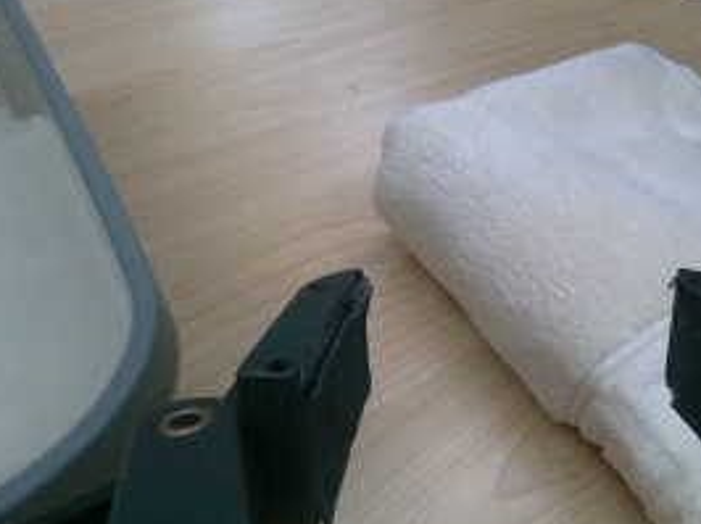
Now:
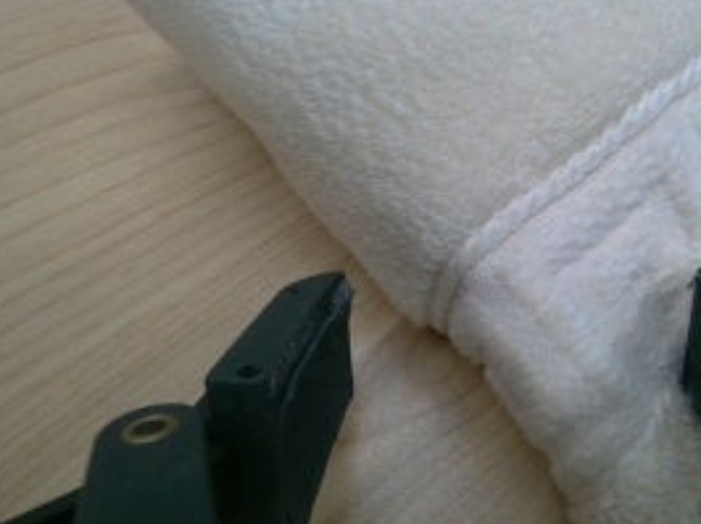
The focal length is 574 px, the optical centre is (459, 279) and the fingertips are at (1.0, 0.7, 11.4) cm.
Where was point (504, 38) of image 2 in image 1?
[618, 258]
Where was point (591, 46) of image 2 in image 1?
[666, 265]
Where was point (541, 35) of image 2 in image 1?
[638, 257]
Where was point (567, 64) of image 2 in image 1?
[653, 274]
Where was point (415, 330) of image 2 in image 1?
[551, 424]
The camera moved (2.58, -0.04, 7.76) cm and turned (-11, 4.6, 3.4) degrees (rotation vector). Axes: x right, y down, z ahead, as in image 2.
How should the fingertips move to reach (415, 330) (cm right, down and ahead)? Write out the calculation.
Same point in image 1: (551, 424)
Lens distortion: small
Without the rotation = (551, 424) rotated by (11, -4.6, -3.4) degrees = (507, 306)
Parallax in x = 507 − 415 = 92 px
Pixels from centre = 507 − 459 = 48 px
Depth = (focal length × move right − pixels from centre × move ahead) / parallax = (574 × 2.58 − 48 × 7.76) / 92 = (1480.92 − 372.48) / 92 = 1108.44 / 92 = 12.0 cm
Right of the camera = (x − centre x) × depth / focal length = (415 − 459) × 12.0 / 574 = -0.9 cm
Down from the camera = (y − centre y) × depth / focal length = (330 − 279) × 12.0 / 574 = 1.1 cm
Offset = (right, down, depth) − fingertips = (-0.9, 1.1, 12.0) − (1.0, 0.7, 11.4) = (-1.9, 0.4, 0.6) cm
Is that point where the fingertips would close? maybe
